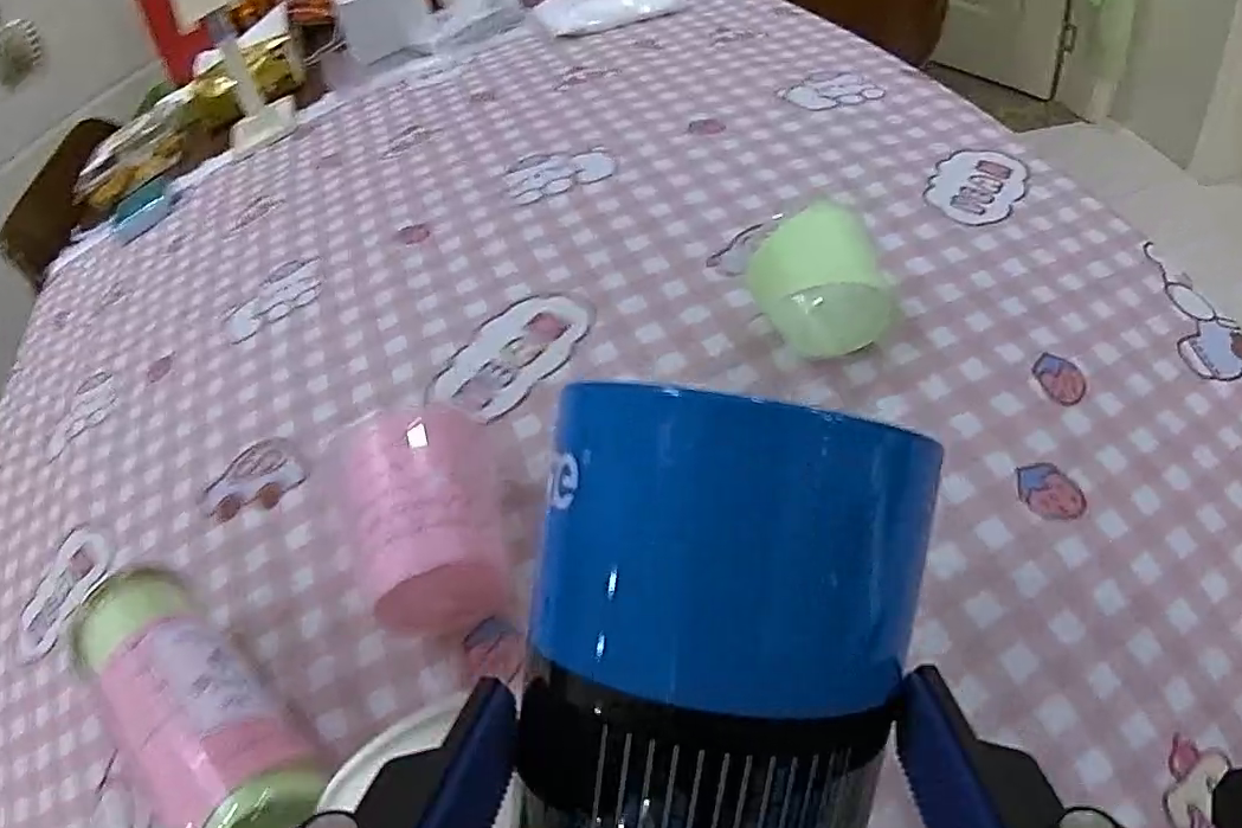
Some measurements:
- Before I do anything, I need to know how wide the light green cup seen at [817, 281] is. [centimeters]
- About 5.5cm.
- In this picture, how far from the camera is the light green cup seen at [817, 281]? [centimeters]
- Looks like 28.8cm.
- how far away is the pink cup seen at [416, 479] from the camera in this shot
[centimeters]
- About 24.0cm from the camera.
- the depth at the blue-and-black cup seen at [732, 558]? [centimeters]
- About 9.1cm from the camera.
